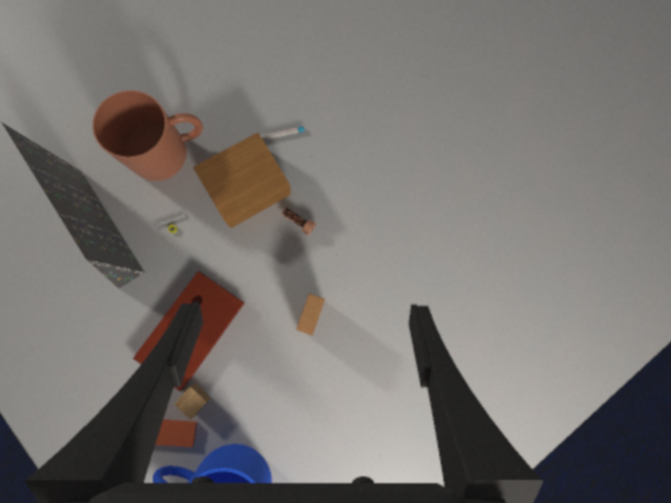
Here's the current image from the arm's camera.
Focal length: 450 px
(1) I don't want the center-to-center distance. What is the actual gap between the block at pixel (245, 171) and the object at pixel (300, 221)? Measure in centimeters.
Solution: 1.3
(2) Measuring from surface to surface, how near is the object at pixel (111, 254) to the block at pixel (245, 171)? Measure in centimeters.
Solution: 11.5
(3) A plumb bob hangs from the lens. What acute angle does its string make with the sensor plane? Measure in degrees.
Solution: 82
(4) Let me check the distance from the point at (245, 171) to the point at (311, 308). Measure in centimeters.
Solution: 17.8
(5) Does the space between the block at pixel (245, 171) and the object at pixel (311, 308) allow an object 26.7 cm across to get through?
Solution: no
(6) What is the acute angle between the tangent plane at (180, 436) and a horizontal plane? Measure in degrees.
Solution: 0
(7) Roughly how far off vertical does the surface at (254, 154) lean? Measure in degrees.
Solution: 90
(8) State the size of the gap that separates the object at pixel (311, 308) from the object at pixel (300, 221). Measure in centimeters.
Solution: 7.4
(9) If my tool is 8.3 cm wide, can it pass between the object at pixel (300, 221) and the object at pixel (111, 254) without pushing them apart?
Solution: yes
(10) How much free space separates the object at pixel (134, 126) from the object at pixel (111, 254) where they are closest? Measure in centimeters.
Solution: 5.1
